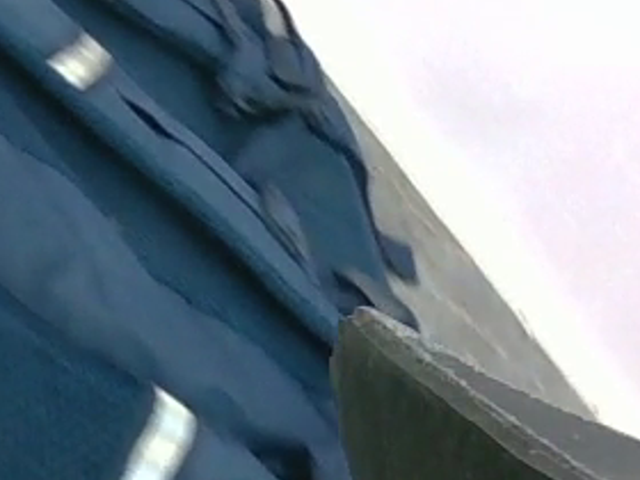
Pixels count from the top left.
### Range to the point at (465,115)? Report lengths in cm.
about 69.2 cm

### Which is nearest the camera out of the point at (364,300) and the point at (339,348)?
the point at (339,348)

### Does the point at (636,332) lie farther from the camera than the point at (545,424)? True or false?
true

